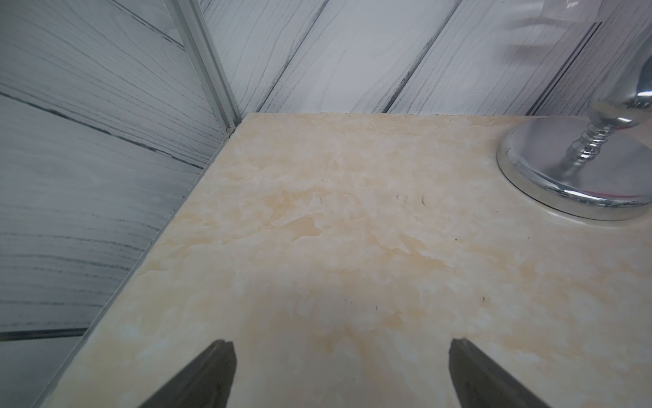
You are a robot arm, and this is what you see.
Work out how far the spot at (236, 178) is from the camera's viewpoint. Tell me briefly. 11.3 inches from the camera.
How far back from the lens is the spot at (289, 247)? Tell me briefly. Looks like 8.6 inches.
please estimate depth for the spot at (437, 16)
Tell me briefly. It's about 12.1 inches away.
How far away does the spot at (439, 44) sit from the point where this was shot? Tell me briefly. Maybe 12.9 inches.
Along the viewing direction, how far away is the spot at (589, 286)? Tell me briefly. I'd say 7.2 inches.
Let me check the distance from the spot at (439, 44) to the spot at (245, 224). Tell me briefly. Best guess: 13.9 inches.
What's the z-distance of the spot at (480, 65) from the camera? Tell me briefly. Roughly 13.3 inches.
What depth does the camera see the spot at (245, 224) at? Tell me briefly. Roughly 9.5 inches from the viewpoint.
